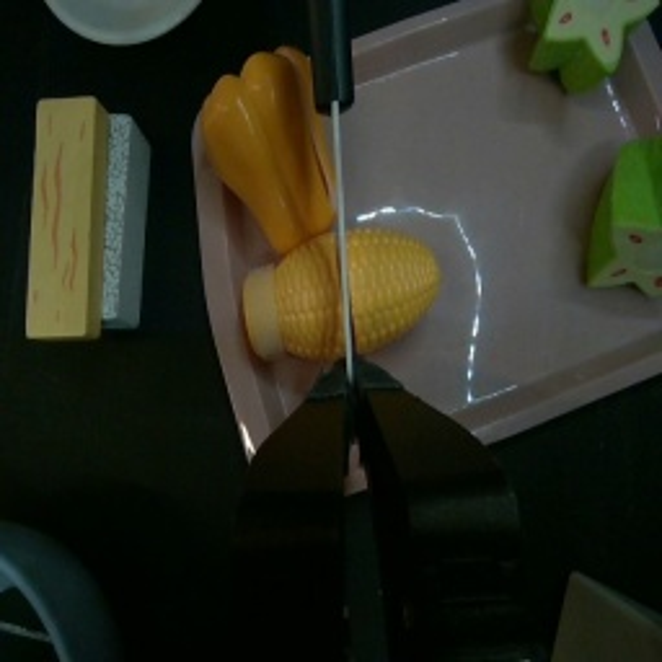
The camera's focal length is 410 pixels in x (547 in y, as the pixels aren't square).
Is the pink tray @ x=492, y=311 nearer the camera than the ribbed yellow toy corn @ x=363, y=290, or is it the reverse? The ribbed yellow toy corn, I think.
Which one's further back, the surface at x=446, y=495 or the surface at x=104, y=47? The surface at x=104, y=47 is more distant.
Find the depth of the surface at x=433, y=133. About 191 millimetres.
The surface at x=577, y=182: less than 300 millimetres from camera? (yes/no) yes
